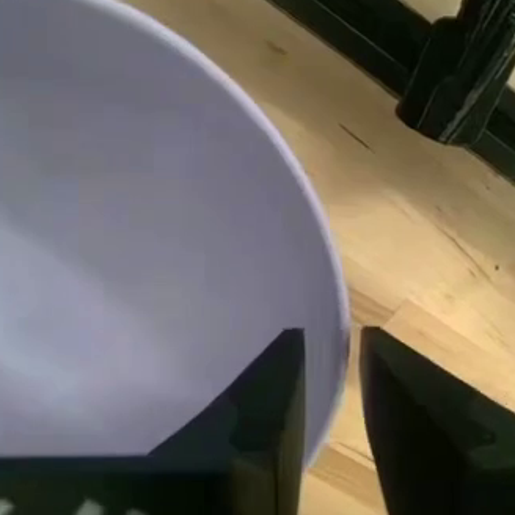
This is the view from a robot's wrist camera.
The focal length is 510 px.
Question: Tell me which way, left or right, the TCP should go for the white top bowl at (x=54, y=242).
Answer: left

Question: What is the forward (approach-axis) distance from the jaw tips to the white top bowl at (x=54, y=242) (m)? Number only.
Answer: 0.042

